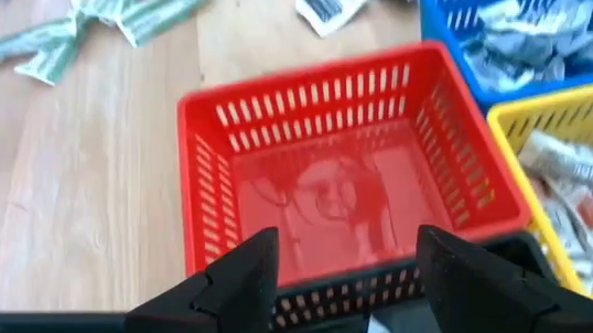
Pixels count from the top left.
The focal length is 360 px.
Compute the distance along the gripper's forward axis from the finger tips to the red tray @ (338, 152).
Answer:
13.1 cm.
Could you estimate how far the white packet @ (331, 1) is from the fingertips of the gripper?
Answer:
25.3 cm.
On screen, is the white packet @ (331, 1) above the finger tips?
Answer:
Yes.
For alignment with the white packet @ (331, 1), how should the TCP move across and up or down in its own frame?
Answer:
Right 0.5 cm and up 9.0 cm.
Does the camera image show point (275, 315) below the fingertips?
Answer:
Yes.
